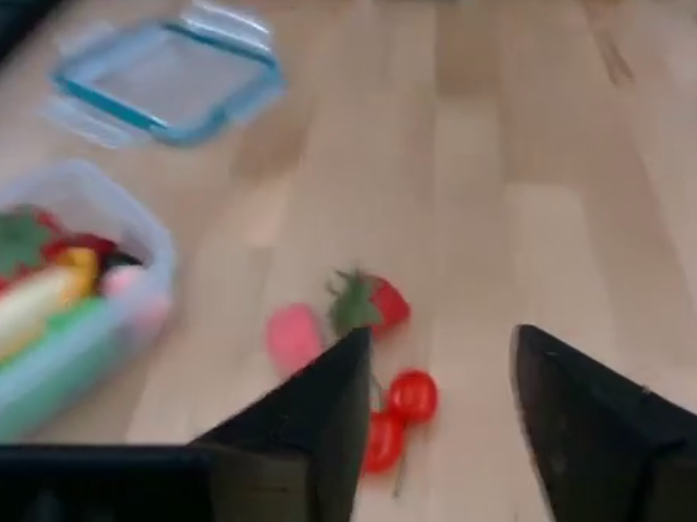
Question: Vertical misalignment, gripper frame, to the small round red toy fruit located at (411, 397): how much and which way, in cm? A rough figure will do. Say it as you would aloud.
Answer: Down: seven centimetres

Question: Determine how far the end effector tips are from the strawberry located at (370, 305). (in cm) A rough figure will do. Say it as you would aloud.
Answer: Thirteen centimetres

Question: i need the depth for the small round red toy fruit located at (411, 397)
(in cm) A rough figure will do. Say it as you would aloud.
Answer: Twenty-two centimetres

